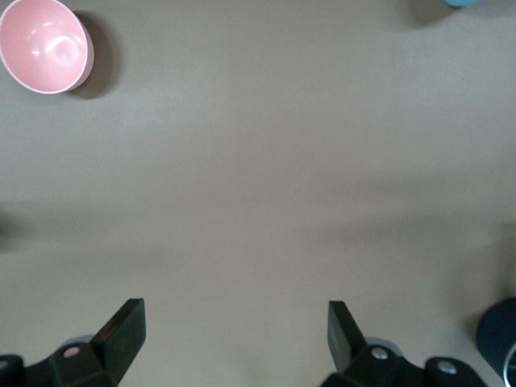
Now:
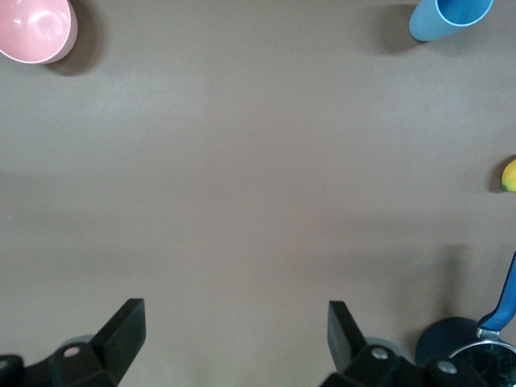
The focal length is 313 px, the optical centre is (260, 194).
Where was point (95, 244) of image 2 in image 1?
[139, 261]
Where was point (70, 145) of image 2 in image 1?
[102, 167]
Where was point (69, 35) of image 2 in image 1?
[87, 57]
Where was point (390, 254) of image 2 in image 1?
[440, 239]
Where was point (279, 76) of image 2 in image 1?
[304, 69]
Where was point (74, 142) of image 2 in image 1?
[106, 164]
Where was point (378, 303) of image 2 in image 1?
[431, 290]
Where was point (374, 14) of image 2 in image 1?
out of view
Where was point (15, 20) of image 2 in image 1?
[33, 51]
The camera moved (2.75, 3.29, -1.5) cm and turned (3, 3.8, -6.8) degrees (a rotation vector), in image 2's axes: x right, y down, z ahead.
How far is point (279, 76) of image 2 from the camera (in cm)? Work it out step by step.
Match in image 1: (304, 69)
Lens distortion: small
With the camera's turn undone = (304, 69) rotated by (-3, -3.8, 6.8) degrees = (296, 93)
Shift in x = 296 - 279 = 17 px
Pixels from centre = 296 - 260 = 36 px
Depth = (focal length * move right - pixels from centre * move ahead) / shift = (313 * 2.75 - 36 * (-1.5)) / 17 = (860.75 - (-54)) / 17 = 914.75 / 17 = 53.8 cm
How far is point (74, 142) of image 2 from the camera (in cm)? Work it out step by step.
Match in image 1: (106, 164)
Lens distortion: small
With the camera's turn undone = (106, 164) rotated by (-3, -3.8, 6.8) degrees = (84, 160)
Shift in y = 160 - 142 = 18 px
Pixels from centre = 160 - 194 = -34 px
Depth = (focal length * move down - pixels from centre * move ahead) / shift = (313 * 3.29 - (-34) * (-1.5)) / 18 = (1029.77 - 51) / 18 = 978.77 / 18 = 54.4 cm
